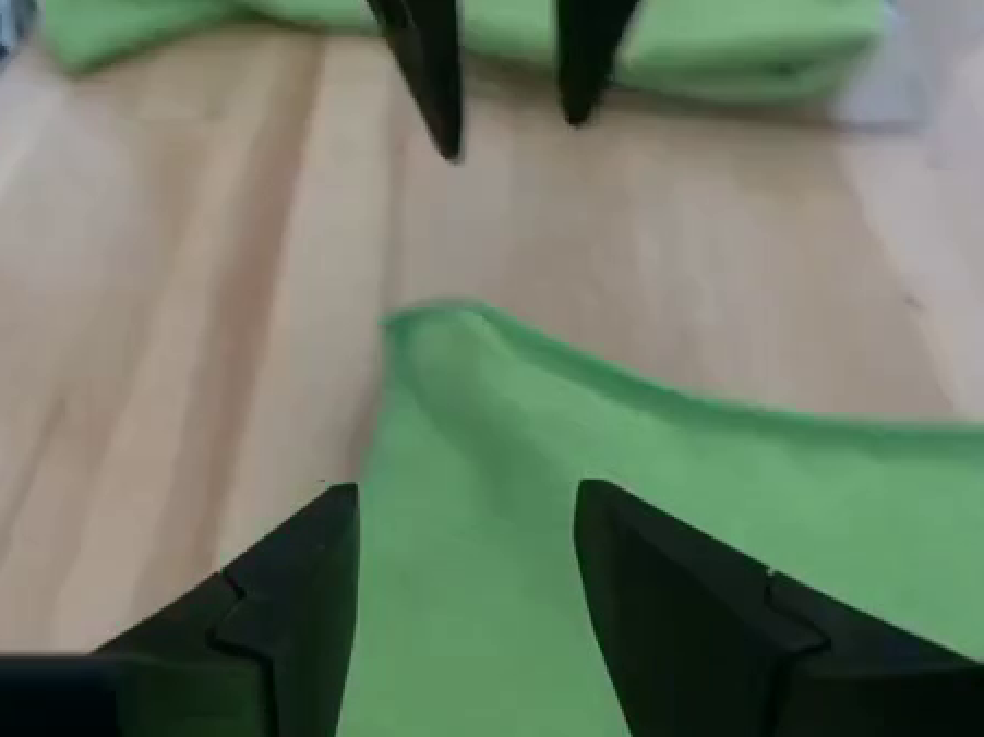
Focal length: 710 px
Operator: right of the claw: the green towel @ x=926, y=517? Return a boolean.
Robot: True
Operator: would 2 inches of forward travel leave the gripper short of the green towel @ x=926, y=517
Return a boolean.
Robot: True
